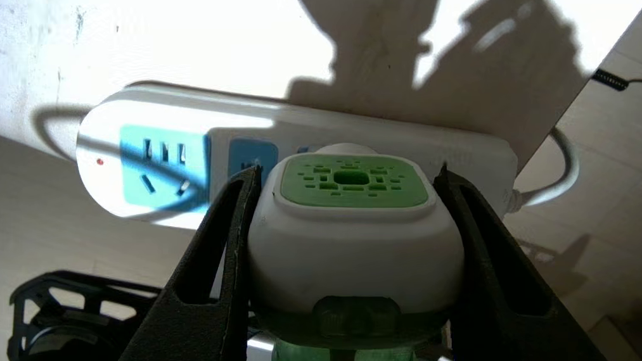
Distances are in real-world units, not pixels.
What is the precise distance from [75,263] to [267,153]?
4.126 ft

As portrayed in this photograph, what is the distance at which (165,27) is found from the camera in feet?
0.55

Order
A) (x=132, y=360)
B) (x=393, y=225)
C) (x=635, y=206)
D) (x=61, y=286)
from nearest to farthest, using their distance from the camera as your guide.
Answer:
(x=132, y=360), (x=393, y=225), (x=61, y=286), (x=635, y=206)

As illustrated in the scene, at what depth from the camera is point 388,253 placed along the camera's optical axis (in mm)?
84

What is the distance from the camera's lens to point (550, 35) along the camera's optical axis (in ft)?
0.55

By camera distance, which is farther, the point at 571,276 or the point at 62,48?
the point at 571,276

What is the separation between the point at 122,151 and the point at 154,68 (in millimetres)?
38

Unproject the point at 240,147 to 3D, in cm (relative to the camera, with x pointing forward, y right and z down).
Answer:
(16.0, -3.1, -1.3)

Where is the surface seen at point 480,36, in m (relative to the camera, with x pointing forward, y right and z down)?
(0.167, 0.063, -0.057)

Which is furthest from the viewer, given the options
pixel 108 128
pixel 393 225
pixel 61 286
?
pixel 61 286

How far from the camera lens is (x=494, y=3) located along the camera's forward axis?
0.533ft

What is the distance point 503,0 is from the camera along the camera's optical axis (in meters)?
0.16

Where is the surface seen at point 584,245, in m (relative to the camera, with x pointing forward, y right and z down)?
(1.074, 0.687, 0.170)

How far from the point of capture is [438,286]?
8.7cm

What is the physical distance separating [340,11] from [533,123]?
3.75 inches

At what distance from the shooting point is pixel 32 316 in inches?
15.34

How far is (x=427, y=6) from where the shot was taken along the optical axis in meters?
0.16

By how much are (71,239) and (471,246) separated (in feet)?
4.20

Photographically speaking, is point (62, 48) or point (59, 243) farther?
point (59, 243)

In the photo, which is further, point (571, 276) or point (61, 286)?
point (571, 276)

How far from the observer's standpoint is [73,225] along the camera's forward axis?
1.11 metres

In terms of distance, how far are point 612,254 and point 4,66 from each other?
51.41 inches

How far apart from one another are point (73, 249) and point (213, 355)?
1291 millimetres
